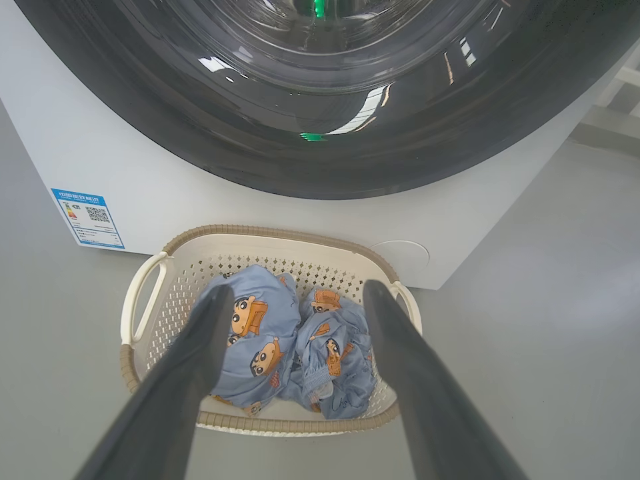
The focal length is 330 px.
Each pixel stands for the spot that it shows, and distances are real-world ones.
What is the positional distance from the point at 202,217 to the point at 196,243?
4.3 cm

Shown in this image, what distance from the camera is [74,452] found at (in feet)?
1.096

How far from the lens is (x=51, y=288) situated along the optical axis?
44.0 centimetres

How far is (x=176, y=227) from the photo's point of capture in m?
0.437

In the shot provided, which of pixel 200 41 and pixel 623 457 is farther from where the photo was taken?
pixel 623 457

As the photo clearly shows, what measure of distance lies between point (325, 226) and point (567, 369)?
1.479 feet

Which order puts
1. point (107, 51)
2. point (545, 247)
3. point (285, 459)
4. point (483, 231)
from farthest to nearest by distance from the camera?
point (545, 247) > point (483, 231) > point (285, 459) > point (107, 51)

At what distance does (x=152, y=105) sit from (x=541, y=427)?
0.607 m

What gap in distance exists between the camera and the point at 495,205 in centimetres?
41.1

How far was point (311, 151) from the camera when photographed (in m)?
0.308

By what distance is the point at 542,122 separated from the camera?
0.273 meters

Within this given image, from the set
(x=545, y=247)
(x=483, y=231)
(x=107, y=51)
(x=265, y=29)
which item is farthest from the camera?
(x=545, y=247)

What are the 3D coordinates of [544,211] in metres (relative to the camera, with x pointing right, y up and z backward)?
(0.540, 0.070, -0.813)

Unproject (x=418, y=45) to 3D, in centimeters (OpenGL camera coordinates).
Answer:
(8.3, 16.4, -27.7)

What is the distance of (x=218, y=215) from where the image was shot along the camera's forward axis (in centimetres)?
42.0

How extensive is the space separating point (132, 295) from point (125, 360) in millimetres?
62

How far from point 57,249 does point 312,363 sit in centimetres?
42.0

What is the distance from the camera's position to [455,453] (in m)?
0.063

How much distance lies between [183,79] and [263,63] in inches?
2.84

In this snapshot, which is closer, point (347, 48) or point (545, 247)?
point (347, 48)

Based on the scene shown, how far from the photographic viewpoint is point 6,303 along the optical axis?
41.4cm

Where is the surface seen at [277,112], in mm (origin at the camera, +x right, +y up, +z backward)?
(-38, 114, -293)
